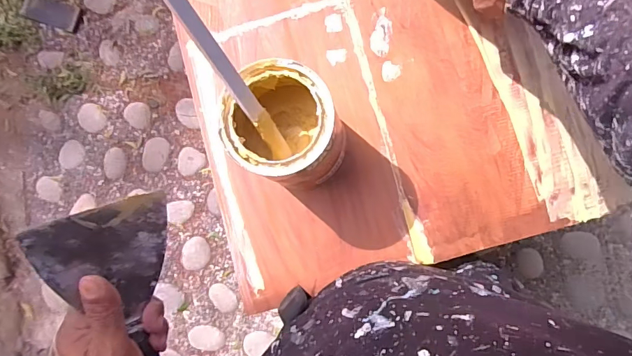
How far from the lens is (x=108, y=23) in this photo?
5.854ft

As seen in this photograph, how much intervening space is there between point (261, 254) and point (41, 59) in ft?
5.691

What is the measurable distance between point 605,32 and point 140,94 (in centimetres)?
166.9

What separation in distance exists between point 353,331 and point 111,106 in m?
1.672

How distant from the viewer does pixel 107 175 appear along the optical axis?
1.666m

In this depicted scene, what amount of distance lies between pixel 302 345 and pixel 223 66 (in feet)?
0.780

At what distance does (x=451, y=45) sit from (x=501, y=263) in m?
1.061

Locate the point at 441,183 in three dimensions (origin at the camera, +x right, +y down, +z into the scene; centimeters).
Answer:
(15.1, 0.7, 49.4)

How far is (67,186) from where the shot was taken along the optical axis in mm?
1698

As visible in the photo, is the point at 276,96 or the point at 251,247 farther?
the point at 251,247

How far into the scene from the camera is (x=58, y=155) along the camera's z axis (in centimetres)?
173.2

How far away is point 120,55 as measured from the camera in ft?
5.731

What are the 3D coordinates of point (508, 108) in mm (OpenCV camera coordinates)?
(234, -84, 493)

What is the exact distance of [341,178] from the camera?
51.3cm

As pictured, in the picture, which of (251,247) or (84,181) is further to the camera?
(84,181)

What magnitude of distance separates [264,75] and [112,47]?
5.207ft

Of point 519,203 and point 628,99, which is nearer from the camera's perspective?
point 628,99

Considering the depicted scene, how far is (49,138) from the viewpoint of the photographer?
69.11 inches

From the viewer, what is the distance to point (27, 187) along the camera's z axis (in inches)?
67.81

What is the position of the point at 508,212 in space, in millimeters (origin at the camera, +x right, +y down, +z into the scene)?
(228, 41, 477)

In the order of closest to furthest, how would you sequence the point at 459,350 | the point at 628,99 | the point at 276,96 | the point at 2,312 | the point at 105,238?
the point at 459,350
the point at 628,99
the point at 105,238
the point at 276,96
the point at 2,312

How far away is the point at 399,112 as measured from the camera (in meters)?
0.515

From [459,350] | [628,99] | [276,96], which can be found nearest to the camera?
[459,350]
